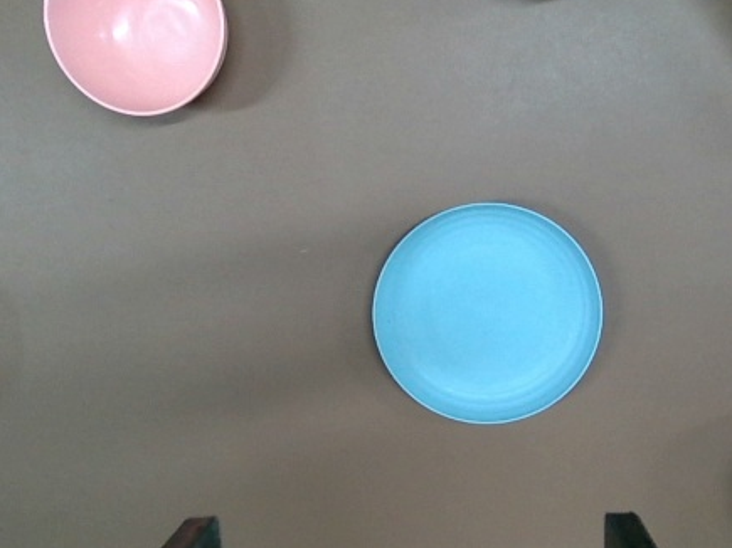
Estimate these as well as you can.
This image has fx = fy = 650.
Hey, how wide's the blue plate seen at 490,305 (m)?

0.201

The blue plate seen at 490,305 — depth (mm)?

587

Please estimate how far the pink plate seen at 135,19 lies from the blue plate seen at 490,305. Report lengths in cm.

38.0

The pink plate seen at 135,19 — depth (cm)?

52.7

